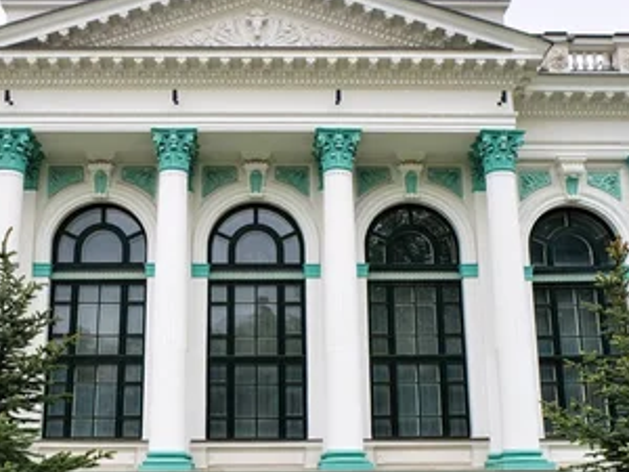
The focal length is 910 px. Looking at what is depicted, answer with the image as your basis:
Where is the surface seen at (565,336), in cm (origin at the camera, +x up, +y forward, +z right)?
(-290, 2625, 718)

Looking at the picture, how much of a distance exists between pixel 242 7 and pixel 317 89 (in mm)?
3197

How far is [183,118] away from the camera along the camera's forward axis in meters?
25.1

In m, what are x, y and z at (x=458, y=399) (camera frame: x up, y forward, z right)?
(-4.60, 25.50, 4.03)

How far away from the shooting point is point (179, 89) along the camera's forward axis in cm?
2525

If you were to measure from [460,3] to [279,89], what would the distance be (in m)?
6.73

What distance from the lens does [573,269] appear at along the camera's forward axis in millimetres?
26679

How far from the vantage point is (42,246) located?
84.4ft

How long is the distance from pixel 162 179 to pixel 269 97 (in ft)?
12.3

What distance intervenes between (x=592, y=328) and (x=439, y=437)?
568 centimetres

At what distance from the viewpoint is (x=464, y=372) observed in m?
25.7

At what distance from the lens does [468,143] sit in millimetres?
26294

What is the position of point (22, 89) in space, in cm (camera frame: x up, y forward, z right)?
(406, 2504, -811)

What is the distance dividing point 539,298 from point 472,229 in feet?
9.07

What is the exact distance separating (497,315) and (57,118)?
43.1 ft

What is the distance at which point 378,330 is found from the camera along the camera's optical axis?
85.3ft

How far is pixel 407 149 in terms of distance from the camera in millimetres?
26513

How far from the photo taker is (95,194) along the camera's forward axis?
86.7 ft
